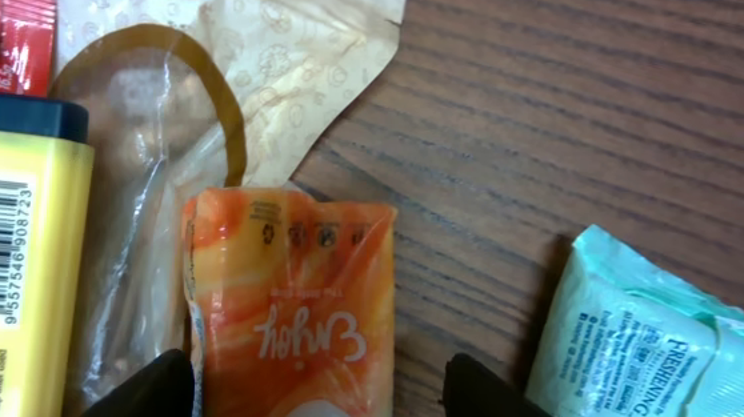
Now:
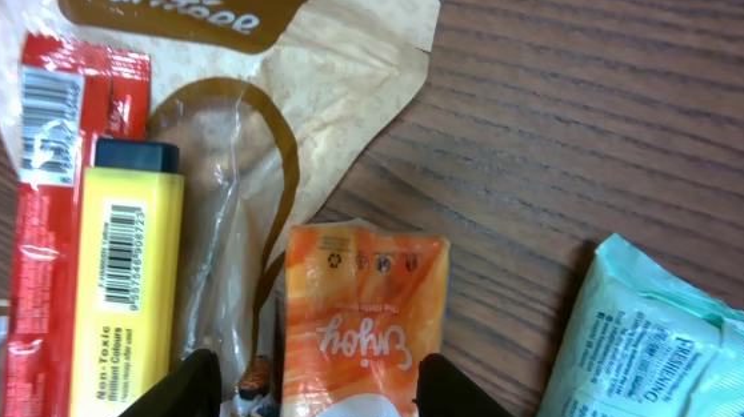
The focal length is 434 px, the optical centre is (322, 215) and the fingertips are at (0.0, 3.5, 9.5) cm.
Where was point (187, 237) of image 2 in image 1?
[97, 231]
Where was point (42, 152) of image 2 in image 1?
out of view
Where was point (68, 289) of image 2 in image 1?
out of view
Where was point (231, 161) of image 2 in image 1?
[157, 132]
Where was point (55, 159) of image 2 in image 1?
out of view
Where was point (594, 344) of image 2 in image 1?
[577, 350]
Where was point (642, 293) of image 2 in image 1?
[626, 291]
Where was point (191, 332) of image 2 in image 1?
[97, 353]
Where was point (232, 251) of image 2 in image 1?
[158, 249]
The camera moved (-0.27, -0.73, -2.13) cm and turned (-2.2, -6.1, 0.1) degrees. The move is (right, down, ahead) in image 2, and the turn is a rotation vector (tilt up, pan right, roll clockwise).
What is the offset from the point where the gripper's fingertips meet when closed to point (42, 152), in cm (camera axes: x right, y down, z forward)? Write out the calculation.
Match in image 1: out of view, so can't triangulate
Estimated depth ≈ 11.9 cm
Right of the camera = (x - centre x) · depth / focal length = (42 - 322) · 11.9 / 434 = -7.7 cm
Down from the camera = (y - centre y) · depth / focal length = (152 - 215) · 11.9 / 434 = -1.7 cm
Offset = (right, down, depth) - fingertips = (-7.7, -1.7, 11.9) - (0.0, 3.5, 9.5) = (-7.7, -5.2, 2.4) cm
Would the fingertips close on that exact spot? no
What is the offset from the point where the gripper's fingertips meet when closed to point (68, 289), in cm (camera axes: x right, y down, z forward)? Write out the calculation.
Match in image 1: out of view, so can't triangulate
Estimated depth ≈ 12.1 cm
Right of the camera = (x - centre x) · depth / focal length = (68 - 322) · 12.1 / 434 = -7.1 cm
Down from the camera = (y - centre y) · depth / focal length = (289 - 215) · 12.1 / 434 = 2.1 cm
Offset = (right, down, depth) - fingertips = (-7.1, 2.1, 12.1) - (0.0, 3.5, 9.5) = (-7.1, -1.4, 2.6) cm
Would the fingertips close on that exact spot? no
